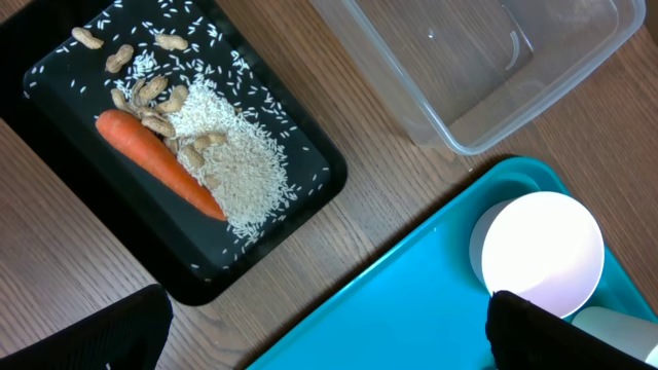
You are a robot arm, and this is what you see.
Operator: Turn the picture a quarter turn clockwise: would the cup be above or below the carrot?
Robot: Below
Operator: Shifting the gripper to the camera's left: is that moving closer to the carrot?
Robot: Yes
